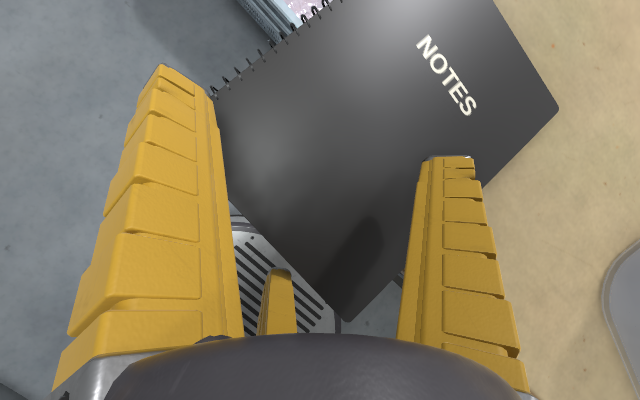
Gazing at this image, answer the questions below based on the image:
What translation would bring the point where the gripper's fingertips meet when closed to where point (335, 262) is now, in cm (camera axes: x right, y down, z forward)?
(1.7, 4.1, 1.7)

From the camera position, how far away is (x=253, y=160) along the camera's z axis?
0.461 feet

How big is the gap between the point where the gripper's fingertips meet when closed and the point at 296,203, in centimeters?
1.4

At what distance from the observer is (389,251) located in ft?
0.521

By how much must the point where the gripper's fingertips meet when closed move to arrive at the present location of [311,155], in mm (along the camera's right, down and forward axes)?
(3, -22, 11)

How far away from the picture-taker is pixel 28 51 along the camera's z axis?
71.4 cm

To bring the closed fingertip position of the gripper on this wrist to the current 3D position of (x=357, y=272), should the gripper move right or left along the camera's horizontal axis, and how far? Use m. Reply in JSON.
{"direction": "right", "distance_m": 0.030}

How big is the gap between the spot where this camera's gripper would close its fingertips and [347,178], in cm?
3.0

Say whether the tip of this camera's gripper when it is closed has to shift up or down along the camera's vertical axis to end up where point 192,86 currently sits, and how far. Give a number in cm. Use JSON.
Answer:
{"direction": "up", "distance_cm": 3.7}

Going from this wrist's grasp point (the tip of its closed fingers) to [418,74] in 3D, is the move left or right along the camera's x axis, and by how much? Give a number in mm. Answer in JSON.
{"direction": "right", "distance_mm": 69}

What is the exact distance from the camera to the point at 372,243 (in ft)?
0.513

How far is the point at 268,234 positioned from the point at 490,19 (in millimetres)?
198

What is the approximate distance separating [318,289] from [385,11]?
0.170 meters

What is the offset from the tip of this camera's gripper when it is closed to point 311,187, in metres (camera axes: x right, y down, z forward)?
(0.003, -0.003, 0.012)

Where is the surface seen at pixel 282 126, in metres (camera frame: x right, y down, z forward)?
(-0.021, -0.041, 0.143)

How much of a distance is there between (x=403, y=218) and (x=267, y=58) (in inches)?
4.80

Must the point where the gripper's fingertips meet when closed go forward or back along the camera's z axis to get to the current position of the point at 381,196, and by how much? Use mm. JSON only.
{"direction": "forward", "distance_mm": 21}

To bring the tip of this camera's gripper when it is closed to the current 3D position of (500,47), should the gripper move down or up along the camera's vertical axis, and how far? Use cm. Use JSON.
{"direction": "up", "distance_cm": 9.7}

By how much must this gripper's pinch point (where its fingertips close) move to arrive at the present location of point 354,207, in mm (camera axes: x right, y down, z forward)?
(28, 8, 18)

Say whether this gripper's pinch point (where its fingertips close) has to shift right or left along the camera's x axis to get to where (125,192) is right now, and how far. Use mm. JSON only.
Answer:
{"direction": "left", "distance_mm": 33}
